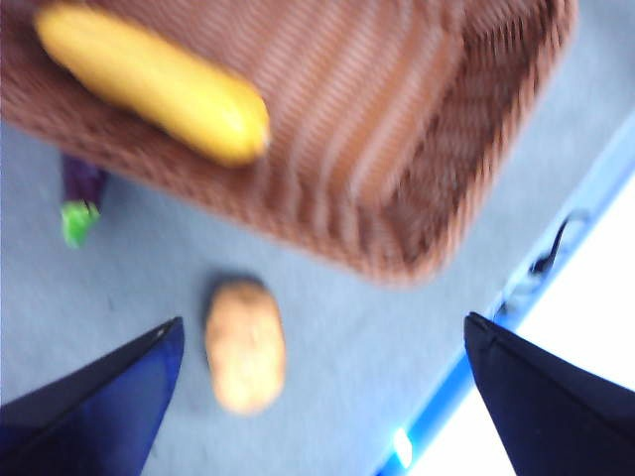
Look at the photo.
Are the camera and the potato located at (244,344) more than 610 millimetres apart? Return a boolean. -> False
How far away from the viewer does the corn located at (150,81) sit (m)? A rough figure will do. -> That's 0.27 metres.
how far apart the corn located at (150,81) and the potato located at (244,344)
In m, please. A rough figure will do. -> My estimate is 0.18 metres.
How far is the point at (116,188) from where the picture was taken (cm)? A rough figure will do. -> About 36 centimetres.
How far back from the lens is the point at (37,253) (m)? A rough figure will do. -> It's 0.35 metres away.
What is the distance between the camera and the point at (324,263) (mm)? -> It's 378 millimetres away.
